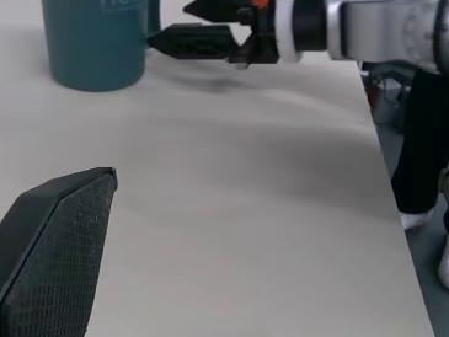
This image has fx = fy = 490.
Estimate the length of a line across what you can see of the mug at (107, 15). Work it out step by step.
Real size ≈ 9.3 cm
Edge pixels: (43, 15), (159, 15)
Apparent size = 159 - 43 = 116 px
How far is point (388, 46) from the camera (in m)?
0.332
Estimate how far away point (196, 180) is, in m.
0.299
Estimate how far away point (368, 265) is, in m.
0.259
